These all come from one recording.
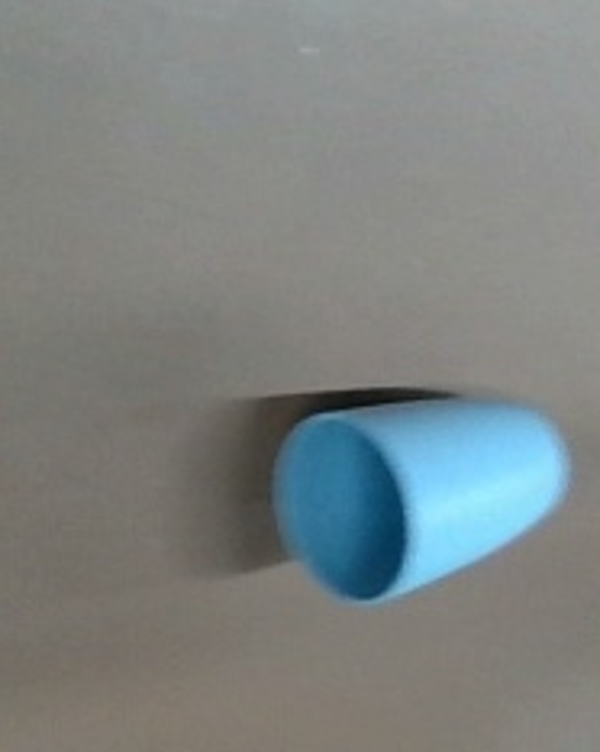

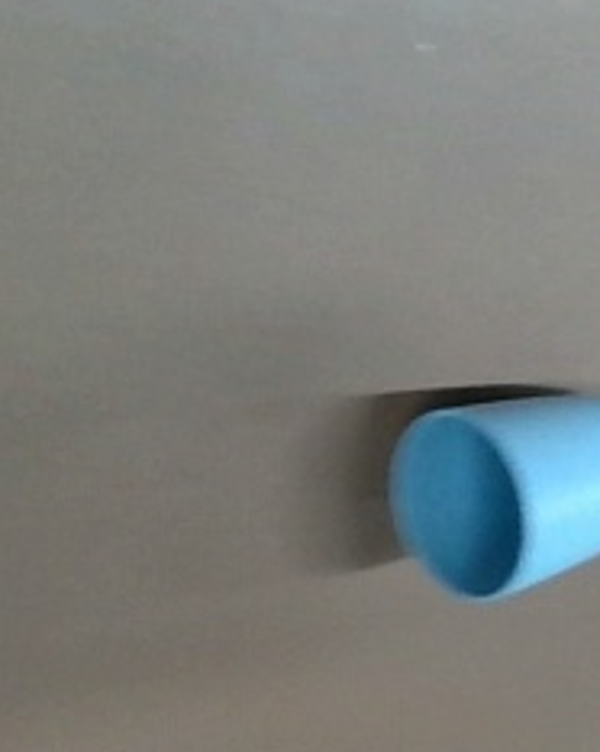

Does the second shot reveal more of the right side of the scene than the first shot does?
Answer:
No.
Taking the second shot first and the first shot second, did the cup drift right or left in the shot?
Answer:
Left.
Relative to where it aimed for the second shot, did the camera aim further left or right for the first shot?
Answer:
Right.
